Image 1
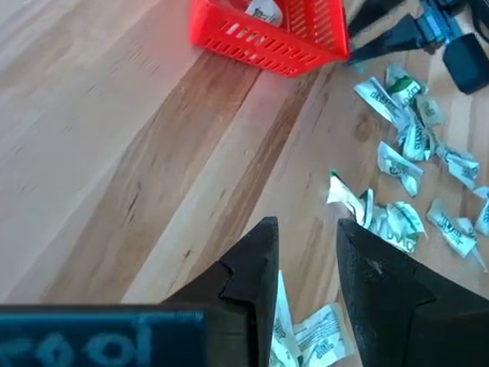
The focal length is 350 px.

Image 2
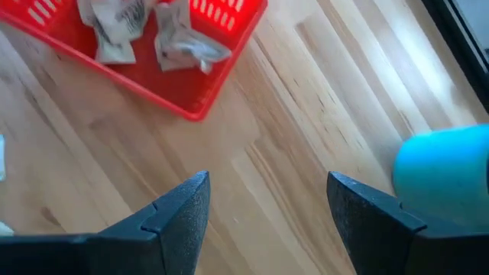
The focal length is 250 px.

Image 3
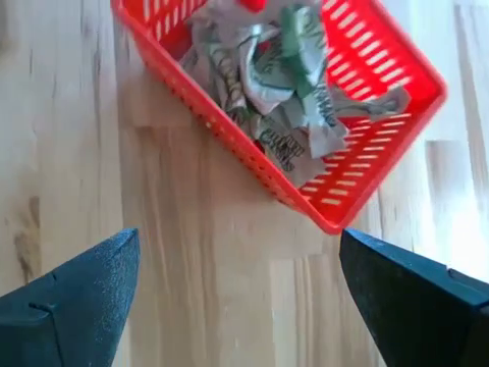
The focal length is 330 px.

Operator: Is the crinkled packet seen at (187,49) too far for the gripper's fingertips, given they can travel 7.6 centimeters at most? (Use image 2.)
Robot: Yes.
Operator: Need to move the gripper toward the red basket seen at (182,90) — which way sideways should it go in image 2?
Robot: left
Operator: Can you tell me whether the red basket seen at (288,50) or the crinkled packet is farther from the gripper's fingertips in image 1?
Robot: crinkled packet
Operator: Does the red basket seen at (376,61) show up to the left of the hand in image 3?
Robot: No.
